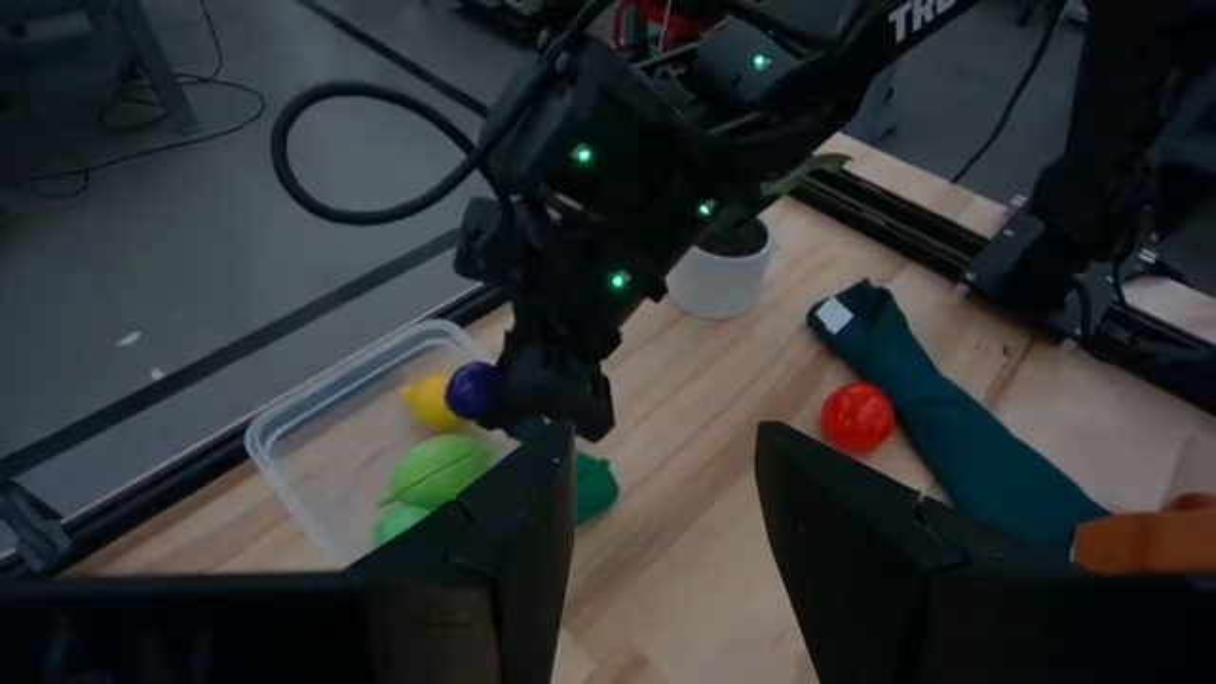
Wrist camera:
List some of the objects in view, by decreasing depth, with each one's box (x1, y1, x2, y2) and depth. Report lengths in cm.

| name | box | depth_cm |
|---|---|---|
| red tomato | [821, 382, 895, 454] | 48.9 |
| dark teal cloth | [808, 281, 1110, 555] | 48.6 |
| clear plastic container | [245, 321, 513, 566] | 48.6 |
| yellow lemon | [401, 374, 462, 431] | 48.0 |
| green vegetable | [380, 435, 492, 509] | 42.5 |
| orange object | [1074, 494, 1216, 574] | 41.0 |

